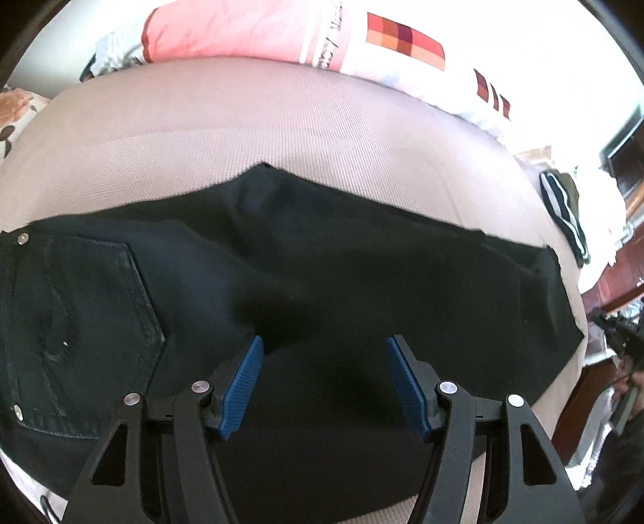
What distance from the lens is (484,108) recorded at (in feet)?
1.251

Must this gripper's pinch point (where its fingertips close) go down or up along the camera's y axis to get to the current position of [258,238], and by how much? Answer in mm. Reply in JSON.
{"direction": "up", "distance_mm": 54}

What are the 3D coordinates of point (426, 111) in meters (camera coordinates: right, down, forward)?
(0.203, -0.310, 0.376)

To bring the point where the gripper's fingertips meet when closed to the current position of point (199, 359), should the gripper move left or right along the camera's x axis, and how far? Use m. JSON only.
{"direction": "left", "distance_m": 0.061}

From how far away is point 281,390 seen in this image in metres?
0.112

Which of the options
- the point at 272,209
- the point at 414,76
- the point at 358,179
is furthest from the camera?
the point at 414,76

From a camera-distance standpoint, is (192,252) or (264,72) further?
(264,72)

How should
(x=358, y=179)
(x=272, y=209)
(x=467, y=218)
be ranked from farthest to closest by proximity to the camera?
1. (x=467, y=218)
2. (x=358, y=179)
3. (x=272, y=209)

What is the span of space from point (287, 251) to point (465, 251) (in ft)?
0.481

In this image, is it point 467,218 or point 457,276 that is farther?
point 467,218

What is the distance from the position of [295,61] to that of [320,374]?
45.9 cm

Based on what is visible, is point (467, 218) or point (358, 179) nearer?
point (358, 179)

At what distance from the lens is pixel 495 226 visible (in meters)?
0.275

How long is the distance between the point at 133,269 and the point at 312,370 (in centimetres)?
11.3

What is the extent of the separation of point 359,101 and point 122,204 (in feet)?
1.096

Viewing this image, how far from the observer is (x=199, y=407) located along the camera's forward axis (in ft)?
0.197

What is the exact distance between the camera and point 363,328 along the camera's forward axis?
137mm

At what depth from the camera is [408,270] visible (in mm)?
164

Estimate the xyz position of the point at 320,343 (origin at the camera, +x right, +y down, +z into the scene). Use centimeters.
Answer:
(-0.1, 3.8, 12.8)

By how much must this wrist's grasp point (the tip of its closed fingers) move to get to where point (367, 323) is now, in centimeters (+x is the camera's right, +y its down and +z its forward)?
(2.6, -0.5, 0.8)

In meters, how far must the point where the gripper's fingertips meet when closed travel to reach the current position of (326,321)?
0.009

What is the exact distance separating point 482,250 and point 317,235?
0.496 ft

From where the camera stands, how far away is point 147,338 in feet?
0.333

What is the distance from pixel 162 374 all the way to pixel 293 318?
78mm

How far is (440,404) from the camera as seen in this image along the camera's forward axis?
6.6 cm

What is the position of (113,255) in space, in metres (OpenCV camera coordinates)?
(-0.122, -0.009, 0.106)

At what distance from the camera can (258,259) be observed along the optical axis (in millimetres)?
135
